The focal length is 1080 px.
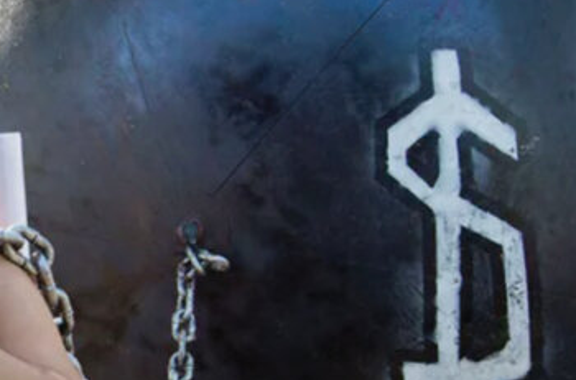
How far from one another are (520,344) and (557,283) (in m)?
0.15

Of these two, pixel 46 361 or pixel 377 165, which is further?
pixel 377 165

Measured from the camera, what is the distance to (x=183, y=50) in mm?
2396

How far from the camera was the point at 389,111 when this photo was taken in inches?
92.1

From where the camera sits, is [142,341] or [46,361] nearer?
[46,361]

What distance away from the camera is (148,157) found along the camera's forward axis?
239cm

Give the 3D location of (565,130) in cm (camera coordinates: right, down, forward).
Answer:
(61, -13, 242)

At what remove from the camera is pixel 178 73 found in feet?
7.85

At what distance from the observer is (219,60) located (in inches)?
93.5

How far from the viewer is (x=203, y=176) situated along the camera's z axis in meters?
2.36

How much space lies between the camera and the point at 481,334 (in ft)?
7.76

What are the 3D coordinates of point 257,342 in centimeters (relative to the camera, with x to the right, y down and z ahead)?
(-7, 33, 234)

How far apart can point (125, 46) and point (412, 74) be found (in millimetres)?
648

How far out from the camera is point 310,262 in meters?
2.33

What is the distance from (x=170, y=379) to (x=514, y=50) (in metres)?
1.04

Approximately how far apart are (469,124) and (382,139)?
0.63 ft

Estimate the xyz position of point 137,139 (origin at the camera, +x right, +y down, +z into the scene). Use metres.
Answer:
(-0.34, -0.11, 2.40)

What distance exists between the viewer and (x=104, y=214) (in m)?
2.42

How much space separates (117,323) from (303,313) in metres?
0.43

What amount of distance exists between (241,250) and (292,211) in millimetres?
141
